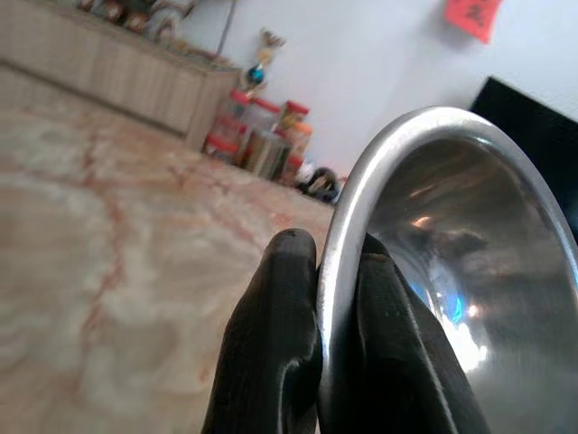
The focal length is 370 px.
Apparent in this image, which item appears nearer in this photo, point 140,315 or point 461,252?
point 461,252

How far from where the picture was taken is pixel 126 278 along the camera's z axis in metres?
0.36

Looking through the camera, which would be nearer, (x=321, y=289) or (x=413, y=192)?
(x=321, y=289)

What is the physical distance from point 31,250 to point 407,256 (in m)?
0.35

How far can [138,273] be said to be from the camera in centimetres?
37.6

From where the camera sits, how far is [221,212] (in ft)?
1.95

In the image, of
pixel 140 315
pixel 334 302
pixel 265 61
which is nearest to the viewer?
pixel 334 302

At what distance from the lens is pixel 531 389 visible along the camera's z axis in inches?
5.20

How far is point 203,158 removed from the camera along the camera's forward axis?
0.80 m

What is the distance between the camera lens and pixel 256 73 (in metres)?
1.38

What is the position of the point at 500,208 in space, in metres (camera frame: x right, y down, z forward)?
(0.076, -0.003, 0.135)

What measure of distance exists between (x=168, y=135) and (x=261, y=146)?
33.8 centimetres

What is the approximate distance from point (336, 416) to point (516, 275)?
0.11m

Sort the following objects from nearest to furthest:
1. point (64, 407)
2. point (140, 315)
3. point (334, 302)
point (334, 302) → point (64, 407) → point (140, 315)

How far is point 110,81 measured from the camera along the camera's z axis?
878 millimetres

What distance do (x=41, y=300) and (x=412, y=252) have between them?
0.981 ft

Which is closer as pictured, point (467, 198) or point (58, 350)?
point (467, 198)

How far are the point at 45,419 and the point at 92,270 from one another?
15.5cm

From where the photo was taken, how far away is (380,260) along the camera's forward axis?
0.08 m

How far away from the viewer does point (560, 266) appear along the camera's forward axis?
13.2 centimetres

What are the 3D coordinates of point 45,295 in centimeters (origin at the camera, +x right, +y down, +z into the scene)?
(-20.6, 6.5, 30.5)

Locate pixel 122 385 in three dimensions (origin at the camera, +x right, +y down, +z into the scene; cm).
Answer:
(-12.2, 12.0, 26.2)

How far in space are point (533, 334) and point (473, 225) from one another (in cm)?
4.6
